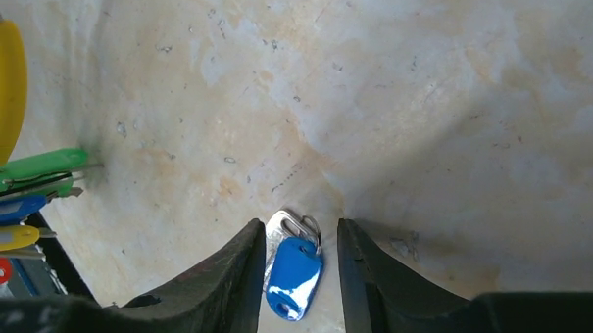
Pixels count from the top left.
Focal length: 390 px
With only rightward moves allowed in the camera's view, which of the blue key at [297, 269] or the small blue-capped key at [16, 210] should be moved to close the gap between them?
The small blue-capped key
Which direction should a lid resting on the small blue-capped key at [16, 210] be shifted in the image to cover the blue key at [297, 269] instead, left or right?
Right
